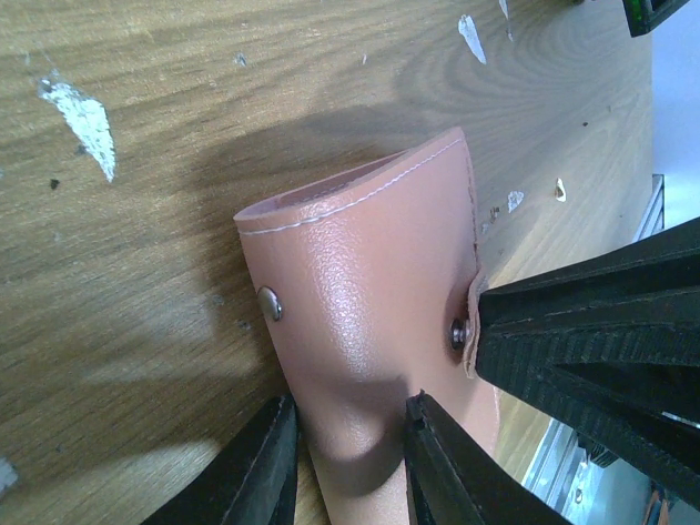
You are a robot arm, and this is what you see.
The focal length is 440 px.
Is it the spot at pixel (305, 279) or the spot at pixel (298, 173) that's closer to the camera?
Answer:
spot at pixel (305, 279)
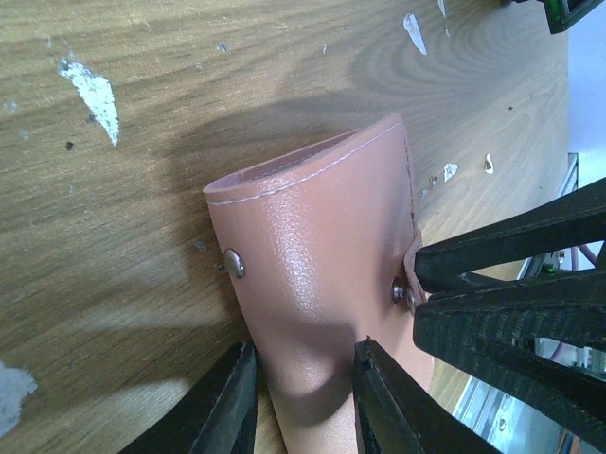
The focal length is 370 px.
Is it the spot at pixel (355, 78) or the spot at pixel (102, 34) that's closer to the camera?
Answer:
spot at pixel (102, 34)
